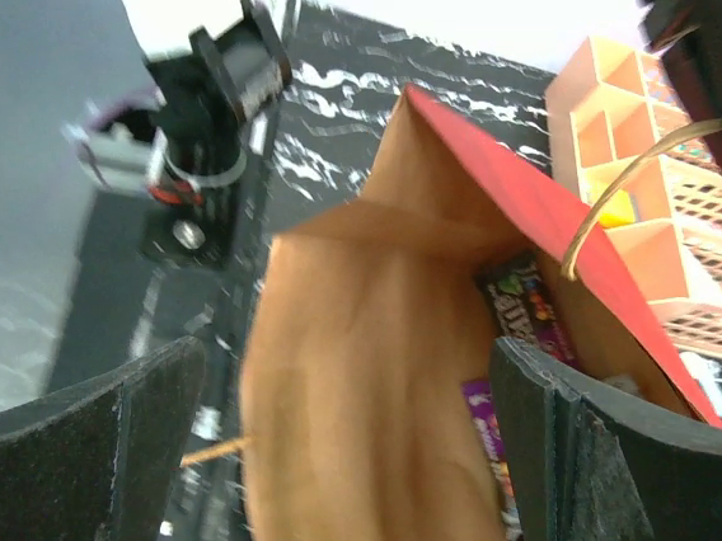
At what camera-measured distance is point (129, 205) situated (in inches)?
16.02

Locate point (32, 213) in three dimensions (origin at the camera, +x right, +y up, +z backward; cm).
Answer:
(-24.8, 4.2, -38.2)

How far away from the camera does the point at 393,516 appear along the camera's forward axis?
32.4cm

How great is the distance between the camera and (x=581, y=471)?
0.287 feet

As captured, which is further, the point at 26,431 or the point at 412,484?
the point at 412,484

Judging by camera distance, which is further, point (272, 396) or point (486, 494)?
point (486, 494)

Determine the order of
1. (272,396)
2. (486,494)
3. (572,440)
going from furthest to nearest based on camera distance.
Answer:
(486,494) > (272,396) > (572,440)

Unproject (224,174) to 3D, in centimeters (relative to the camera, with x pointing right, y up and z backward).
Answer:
(-11.4, 8.0, -42.3)

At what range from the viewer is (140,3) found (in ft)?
0.985

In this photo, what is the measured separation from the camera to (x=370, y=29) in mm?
590

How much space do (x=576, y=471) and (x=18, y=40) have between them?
0.549 metres

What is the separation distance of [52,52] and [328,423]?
406 millimetres

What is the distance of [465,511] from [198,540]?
0.185 meters

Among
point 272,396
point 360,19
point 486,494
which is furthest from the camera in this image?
point 360,19

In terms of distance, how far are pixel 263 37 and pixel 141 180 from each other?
166mm

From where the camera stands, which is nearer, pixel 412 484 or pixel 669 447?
pixel 669 447

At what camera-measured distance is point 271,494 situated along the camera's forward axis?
28.4 cm

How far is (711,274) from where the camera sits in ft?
1.711

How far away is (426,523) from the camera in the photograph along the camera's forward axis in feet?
1.099

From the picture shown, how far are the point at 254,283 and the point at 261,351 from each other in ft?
0.431

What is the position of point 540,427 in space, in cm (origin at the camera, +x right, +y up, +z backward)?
(3.9, -3.4, -10.7)

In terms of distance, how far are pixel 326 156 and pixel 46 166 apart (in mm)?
233

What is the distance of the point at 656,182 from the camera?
0.491m
